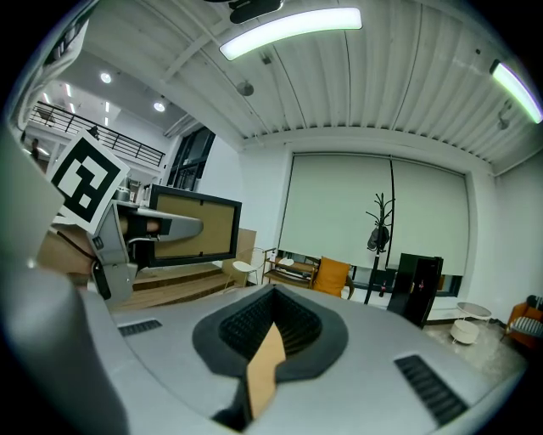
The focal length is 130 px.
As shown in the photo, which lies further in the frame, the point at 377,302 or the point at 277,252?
the point at 277,252

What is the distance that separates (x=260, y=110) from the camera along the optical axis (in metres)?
1.784

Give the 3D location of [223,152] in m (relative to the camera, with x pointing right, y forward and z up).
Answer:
(-1.316, 2.999, 1.772)

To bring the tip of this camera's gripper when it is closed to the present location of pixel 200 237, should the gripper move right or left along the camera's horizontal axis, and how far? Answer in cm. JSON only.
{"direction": "left", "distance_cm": 10.7}

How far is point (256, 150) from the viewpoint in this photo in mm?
2560

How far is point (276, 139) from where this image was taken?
225.9cm

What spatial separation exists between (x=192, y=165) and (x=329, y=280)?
539.5 cm

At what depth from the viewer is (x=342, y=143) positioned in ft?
6.062

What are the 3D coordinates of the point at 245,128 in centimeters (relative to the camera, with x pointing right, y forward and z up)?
(-58.0, 227.6, 188.2)

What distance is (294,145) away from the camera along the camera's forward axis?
2.206m

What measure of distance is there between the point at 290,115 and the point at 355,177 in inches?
59.83

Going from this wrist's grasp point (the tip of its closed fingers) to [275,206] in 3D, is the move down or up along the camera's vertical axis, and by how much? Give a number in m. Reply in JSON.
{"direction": "up", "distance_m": 0.297}

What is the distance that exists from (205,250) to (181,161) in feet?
21.319

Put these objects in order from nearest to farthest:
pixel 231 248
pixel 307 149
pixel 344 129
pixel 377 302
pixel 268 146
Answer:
pixel 231 248 → pixel 377 302 → pixel 344 129 → pixel 307 149 → pixel 268 146

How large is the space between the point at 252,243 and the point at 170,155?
6.362m

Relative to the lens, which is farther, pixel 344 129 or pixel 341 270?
pixel 344 129

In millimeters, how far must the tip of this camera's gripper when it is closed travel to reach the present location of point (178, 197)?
156

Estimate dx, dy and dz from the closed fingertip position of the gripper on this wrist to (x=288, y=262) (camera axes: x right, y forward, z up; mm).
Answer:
(205, 1616, -543)

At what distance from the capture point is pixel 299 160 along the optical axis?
7.650 ft

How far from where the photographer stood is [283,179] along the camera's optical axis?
219.9 centimetres

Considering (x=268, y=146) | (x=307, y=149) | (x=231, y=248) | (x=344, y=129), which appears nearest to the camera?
(x=231, y=248)

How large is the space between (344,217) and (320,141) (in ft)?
4.562

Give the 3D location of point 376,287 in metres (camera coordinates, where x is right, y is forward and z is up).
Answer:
(1.611, 1.553, -1.061)

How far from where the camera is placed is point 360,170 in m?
1.845

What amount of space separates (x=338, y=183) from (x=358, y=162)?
1.744 feet

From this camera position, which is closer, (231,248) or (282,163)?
(231,248)

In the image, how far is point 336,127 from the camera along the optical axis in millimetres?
1784
